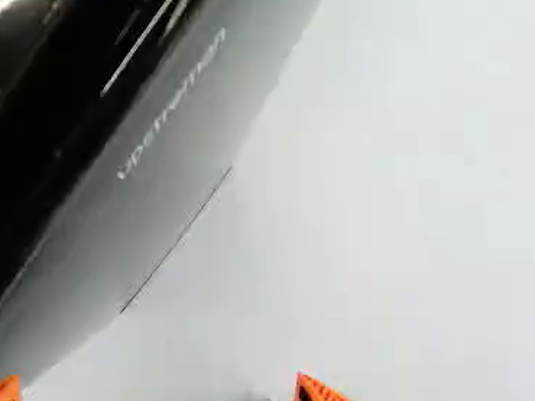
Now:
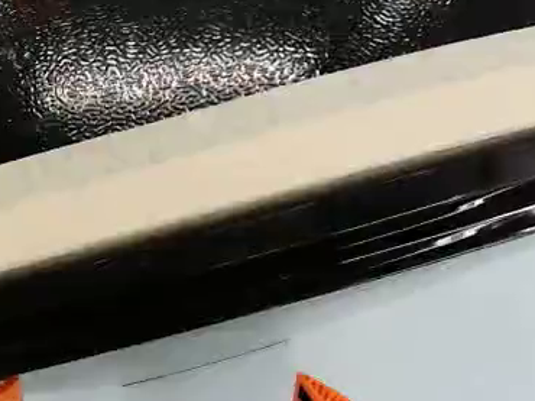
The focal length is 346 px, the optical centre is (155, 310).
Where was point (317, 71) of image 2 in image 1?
out of view
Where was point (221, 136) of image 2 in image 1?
out of view
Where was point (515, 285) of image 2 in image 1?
[476, 52]
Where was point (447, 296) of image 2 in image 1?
[400, 79]
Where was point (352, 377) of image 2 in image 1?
[300, 194]
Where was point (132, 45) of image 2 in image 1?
out of view
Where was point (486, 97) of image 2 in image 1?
out of view
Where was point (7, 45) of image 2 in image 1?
out of view
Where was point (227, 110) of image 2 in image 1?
out of view
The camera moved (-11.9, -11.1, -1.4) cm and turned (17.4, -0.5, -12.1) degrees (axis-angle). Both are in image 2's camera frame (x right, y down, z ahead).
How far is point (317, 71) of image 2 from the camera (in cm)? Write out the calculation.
In image 1: out of view, so can't triangulate
Depth by eye ≈ 15.9 cm
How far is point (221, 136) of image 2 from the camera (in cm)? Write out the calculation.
In image 1: out of view, so can't triangulate
Depth by eye ≈ 15.2 cm
